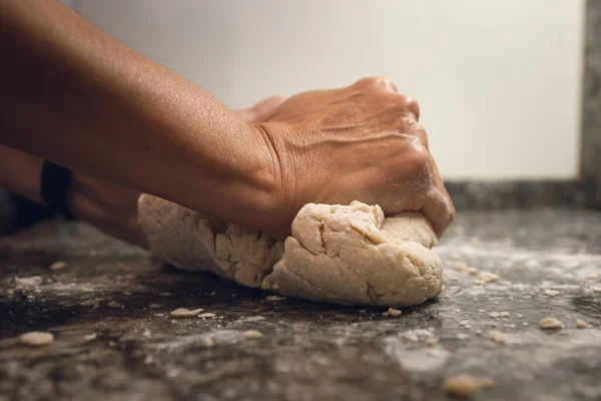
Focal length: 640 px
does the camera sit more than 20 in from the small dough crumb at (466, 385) No
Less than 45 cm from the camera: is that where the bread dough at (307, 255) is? Yes
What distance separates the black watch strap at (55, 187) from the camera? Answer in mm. 503 mm
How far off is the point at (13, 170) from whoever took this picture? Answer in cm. 50.6 cm
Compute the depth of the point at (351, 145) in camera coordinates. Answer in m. 0.397 m
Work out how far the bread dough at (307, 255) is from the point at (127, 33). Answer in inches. 16.9 in
